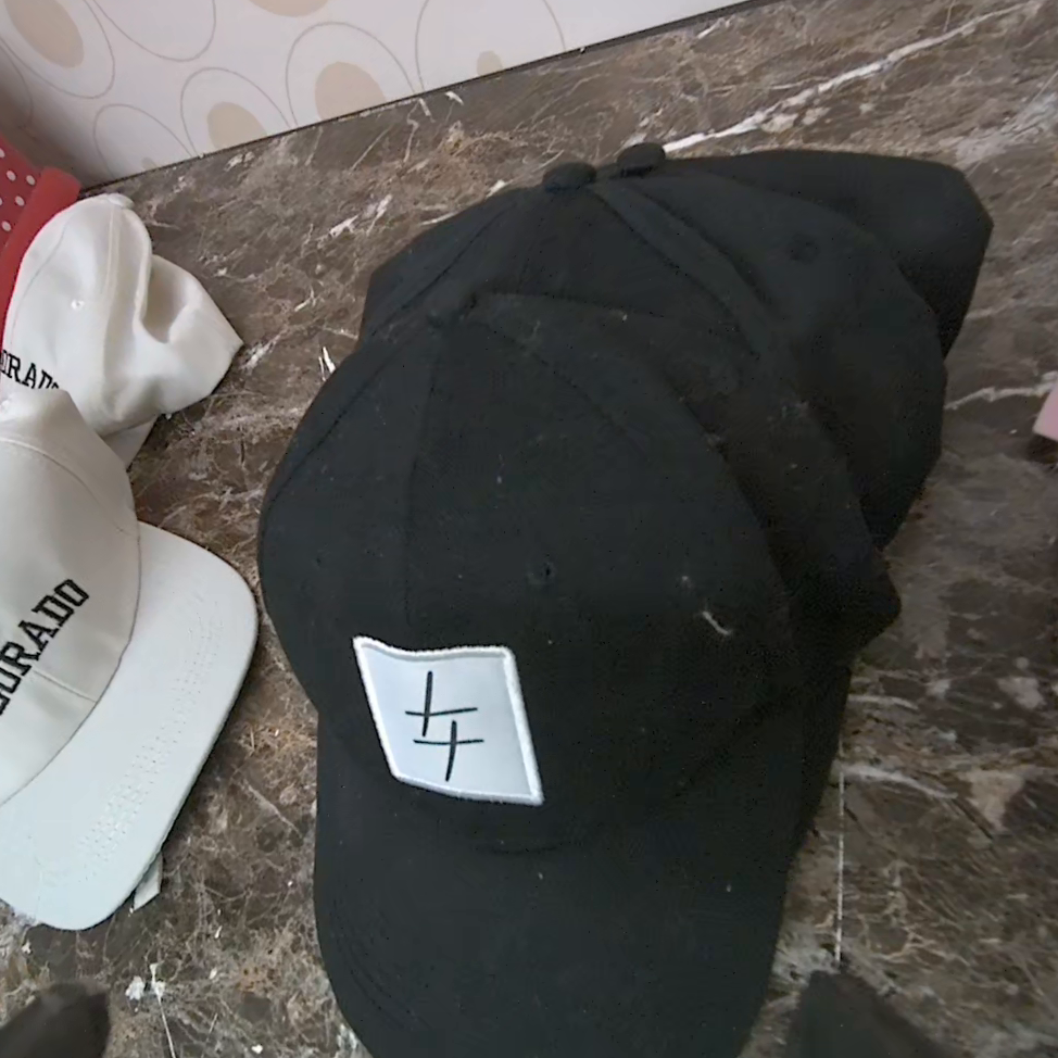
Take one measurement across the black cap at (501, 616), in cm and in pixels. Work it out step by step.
True span ≈ 18.2 cm
Edges: (262, 534), (836, 732)
Span in pixels = √((836 − 262)² + (732 − 534)²) = 607 px
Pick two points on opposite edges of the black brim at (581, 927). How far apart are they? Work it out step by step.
True span ≈ 15.3 cm
Edges: (323, 959), (783, 903)
Span in pixels = √((783 − 323)² + (959 − 903)²) = 463 px
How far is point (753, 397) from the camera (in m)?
0.174
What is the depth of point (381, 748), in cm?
22.2
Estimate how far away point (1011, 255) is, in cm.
25.7
